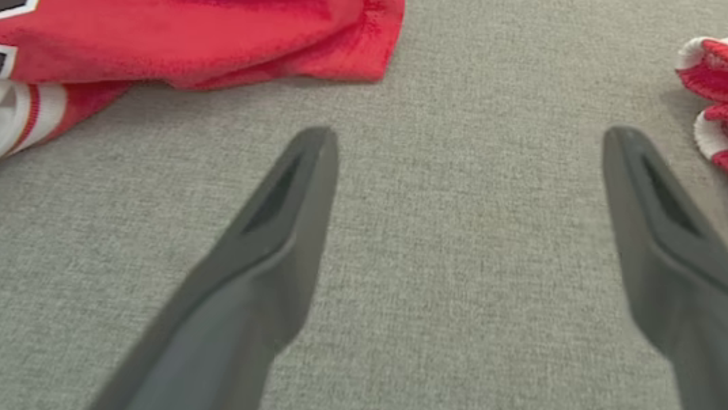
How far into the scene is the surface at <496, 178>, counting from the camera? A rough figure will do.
~24cm
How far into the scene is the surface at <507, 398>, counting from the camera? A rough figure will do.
~20cm
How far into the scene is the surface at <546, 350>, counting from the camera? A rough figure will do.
~20cm
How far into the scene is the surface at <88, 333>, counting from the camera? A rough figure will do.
~21cm
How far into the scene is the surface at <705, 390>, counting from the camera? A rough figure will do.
~7cm
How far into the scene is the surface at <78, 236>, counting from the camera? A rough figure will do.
~23cm
